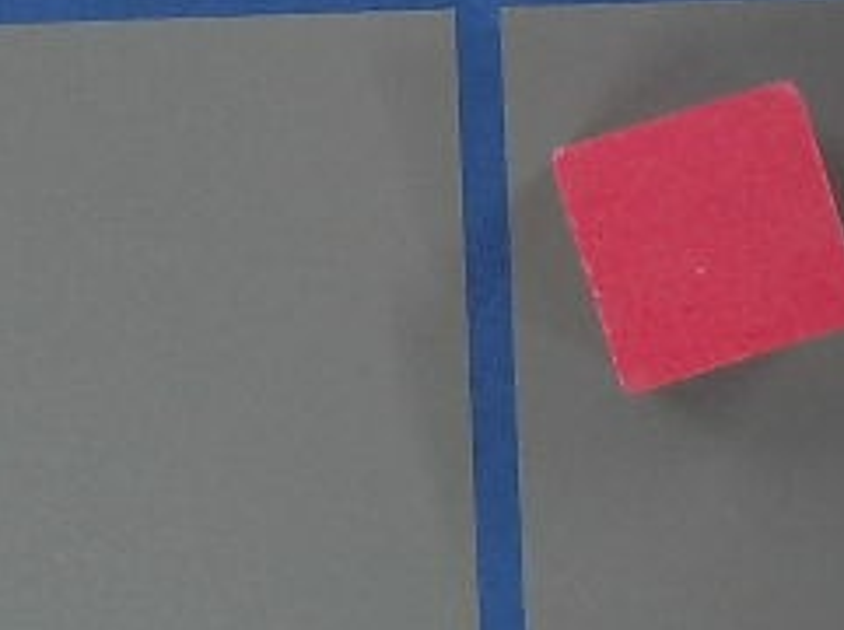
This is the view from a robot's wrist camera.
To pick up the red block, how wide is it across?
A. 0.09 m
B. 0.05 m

B. 0.05 m

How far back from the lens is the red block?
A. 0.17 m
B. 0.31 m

B. 0.31 m

